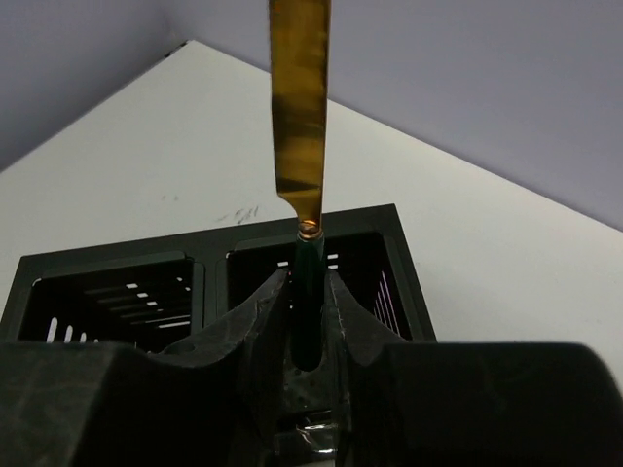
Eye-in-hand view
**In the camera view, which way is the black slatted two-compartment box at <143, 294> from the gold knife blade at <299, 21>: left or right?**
left

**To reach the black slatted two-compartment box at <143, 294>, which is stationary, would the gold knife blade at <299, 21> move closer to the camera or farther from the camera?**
farther

